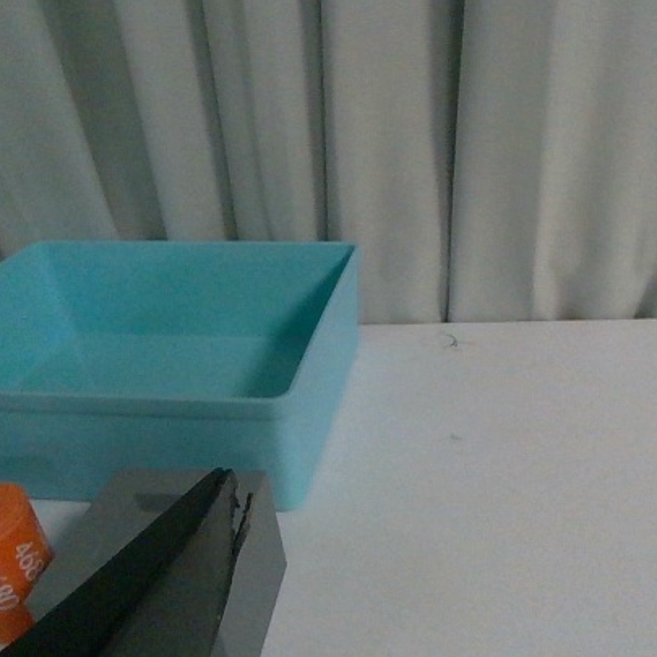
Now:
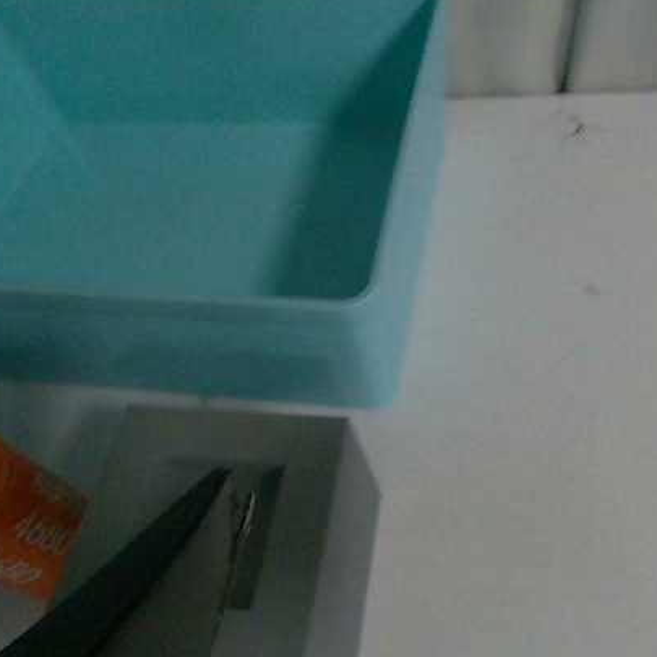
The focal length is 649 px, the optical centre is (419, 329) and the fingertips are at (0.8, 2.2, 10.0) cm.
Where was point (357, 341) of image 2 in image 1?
[280, 433]
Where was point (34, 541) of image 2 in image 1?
[24, 567]
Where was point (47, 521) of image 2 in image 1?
[36, 555]
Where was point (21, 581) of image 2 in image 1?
[1, 608]
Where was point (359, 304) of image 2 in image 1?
[283, 399]
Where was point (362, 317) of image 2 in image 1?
[285, 411]
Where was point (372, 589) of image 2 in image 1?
[273, 627]
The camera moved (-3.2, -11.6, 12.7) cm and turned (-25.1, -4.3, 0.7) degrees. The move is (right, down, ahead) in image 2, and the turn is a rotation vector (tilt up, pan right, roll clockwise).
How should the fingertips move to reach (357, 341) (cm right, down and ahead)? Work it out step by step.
Match in image 1: (280, 433)
Lens distortion: small
With the camera's turn undone = (280, 433) rotated by (25.1, 4.3, -0.7) degrees = (328, 145)
Shift in y = 145 - 341 = -196 px
Pixels from centre = 145 - 329 = -184 px
Depth = (focal length * move down - pixels from centre * move ahead) / shift = (649 * (-11.6) - (-184) * 12.7) / (-196) = (-7528.4 - (-2336.8)) / (-196) = -5191.6 / (-196) = 26.5 cm
Right of the camera = (x - centre x) * depth / focal length = (357 - 419) * 26.5 / 649 = -2.5 cm
Down from the camera = (y - centre y) * depth / focal length = (341 - 329) * 26.5 / 649 = 0.5 cm
From the fingertips = (right, down, depth) - fingertips = (-2.5, 0.5, 26.5) - (0.8, 2.2, 10.0) = (-3.3, -1.7, 16.5) cm
Between the fingers? no
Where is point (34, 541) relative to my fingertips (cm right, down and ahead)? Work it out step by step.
Match in image 1: (24, 567)
Lens distortion: small
With the camera's turn undone = (24, 567) rotated by (25.1, 4.3, -0.7) degrees = (109, 273)
Shift in y = 273 - 541 = -268 px
Pixels from centre = 273 - 329 = -56 px
Depth = (focal length * move down - pixels from centre * move ahead) / shift = (649 * (-11.6) - (-56) * 12.7) / (-268) = (-7528.4 - (-711.2)) / (-268) = -6817.2 / (-268) = 25.4 cm
Right of the camera ≈ -15.3 cm
Down from the camera ≈ 8.4 cm
From the fingertips = (right, down, depth) - fingertips = (-15.3, 8.4, 25.4) - (0.8, 2.2, 10.0) = (-16.1, 6.2, 15.4) cm
Between the fingers? no
